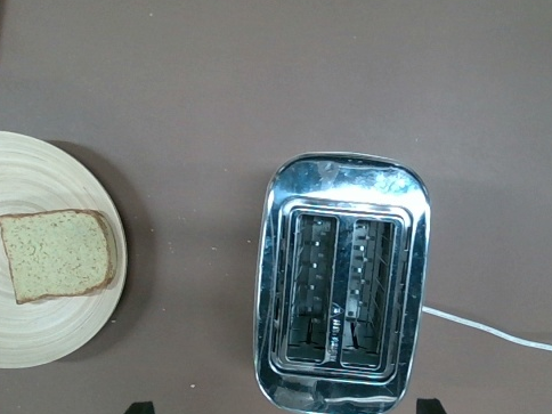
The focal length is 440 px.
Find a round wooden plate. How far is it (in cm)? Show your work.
Position in the image: (1, 171)
Edge pixels: (37, 139), (37, 364)
Span in the image = 364 - 139 = 225 px
Actual span ~ 29.4 cm
Distance from the camera = focal length * actual span / span in the image = 440 * 29.4 / 225 = 57.5 cm
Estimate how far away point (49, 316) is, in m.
0.58
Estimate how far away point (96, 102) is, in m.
0.57
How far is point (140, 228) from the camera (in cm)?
58.9
